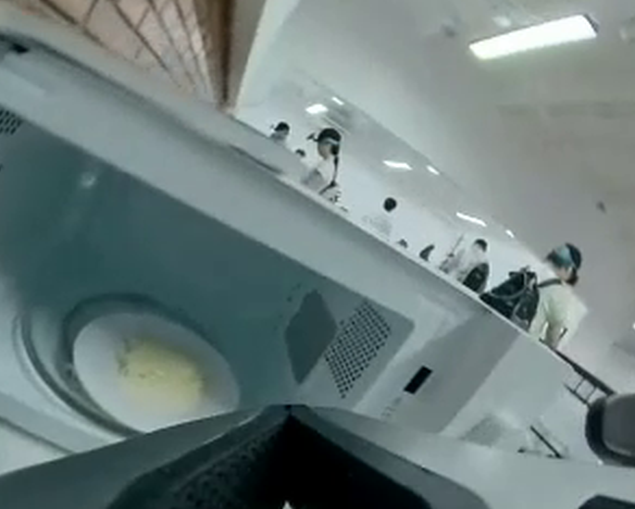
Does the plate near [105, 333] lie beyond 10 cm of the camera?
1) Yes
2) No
1) Yes
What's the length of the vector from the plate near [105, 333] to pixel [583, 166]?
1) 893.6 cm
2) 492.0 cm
2) 492.0 cm
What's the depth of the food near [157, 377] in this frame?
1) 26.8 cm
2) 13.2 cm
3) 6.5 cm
1) 26.8 cm
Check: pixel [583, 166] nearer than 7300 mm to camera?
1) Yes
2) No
1) Yes
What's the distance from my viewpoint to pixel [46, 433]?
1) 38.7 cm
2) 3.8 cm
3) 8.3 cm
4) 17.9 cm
4) 17.9 cm
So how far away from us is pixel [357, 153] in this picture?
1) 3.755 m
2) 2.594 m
1) 3.755 m
